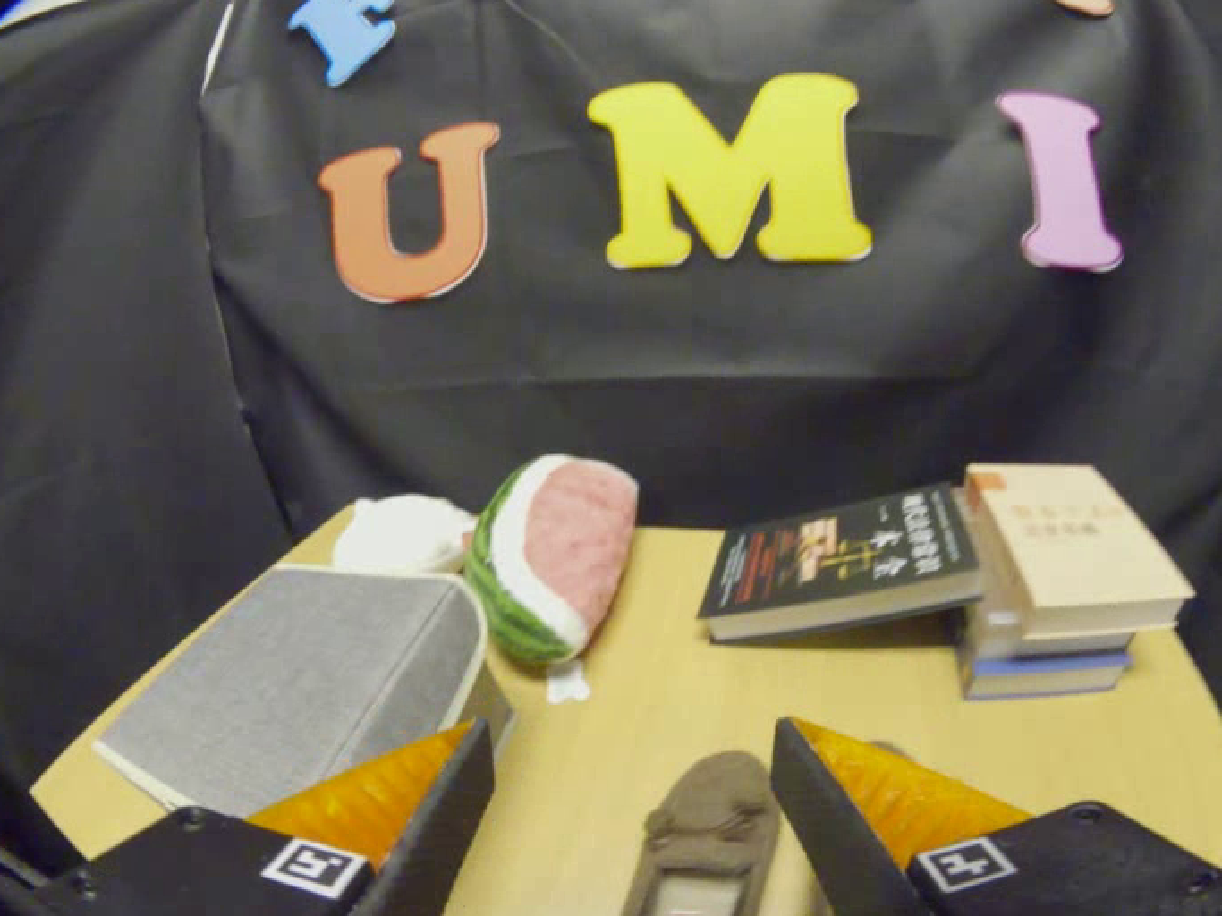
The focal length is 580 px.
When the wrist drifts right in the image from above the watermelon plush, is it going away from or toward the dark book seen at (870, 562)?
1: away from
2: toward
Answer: 2: toward
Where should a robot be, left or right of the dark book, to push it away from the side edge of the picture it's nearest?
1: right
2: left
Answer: 1: right
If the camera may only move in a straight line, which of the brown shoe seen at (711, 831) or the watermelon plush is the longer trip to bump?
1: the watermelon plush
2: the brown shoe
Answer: 1: the watermelon plush
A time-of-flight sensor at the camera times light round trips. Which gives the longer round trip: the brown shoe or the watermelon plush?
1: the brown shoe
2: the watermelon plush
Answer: 2: the watermelon plush
